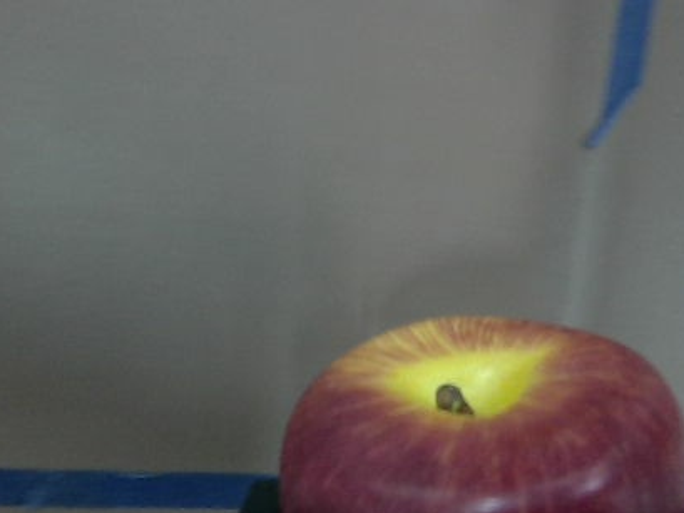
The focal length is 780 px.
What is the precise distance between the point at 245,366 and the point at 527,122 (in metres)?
0.100

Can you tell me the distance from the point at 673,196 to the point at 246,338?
124 mm

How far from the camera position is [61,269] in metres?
0.204

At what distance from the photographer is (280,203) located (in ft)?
0.670

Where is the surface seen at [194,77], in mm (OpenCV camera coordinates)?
(-37, -45, 199)

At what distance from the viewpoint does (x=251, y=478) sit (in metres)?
0.214

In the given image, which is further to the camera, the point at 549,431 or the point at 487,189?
the point at 487,189

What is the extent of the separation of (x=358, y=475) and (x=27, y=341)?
0.114 metres

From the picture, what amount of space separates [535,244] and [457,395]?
7.9 cm

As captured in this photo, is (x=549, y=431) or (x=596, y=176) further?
(x=596, y=176)

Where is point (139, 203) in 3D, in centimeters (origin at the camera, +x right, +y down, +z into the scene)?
(-5.1, -1.4, 20.3)

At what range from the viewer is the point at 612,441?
12.9 centimetres

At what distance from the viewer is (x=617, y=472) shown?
0.411 feet

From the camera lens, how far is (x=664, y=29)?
0.664 ft

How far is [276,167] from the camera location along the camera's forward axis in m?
0.203

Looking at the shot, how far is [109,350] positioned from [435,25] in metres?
0.119

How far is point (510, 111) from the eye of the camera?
0.204 m

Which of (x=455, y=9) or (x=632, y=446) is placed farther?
(x=455, y=9)

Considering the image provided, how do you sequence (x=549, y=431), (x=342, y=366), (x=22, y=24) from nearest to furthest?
(x=549, y=431)
(x=342, y=366)
(x=22, y=24)

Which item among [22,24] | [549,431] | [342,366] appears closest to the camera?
[549,431]

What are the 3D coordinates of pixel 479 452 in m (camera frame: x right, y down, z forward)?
(0.023, 0.032, 0.127)

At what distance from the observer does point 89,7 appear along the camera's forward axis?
0.195 m

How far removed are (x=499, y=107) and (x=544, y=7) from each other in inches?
1.14
